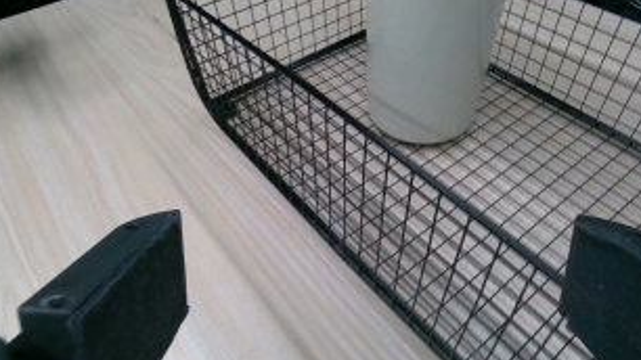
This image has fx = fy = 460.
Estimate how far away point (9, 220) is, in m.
0.29
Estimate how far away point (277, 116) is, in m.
0.35
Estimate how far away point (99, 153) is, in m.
0.33
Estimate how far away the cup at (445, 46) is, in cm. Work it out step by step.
Physical size ≈ 7.3 cm
Edge pixels: (367, 46), (493, 46)
Apparent size = 493 - 367 = 126 px
Distance = focal length × physical size / apparent size = 460 × 7.3 / 126 = 26.7 cm
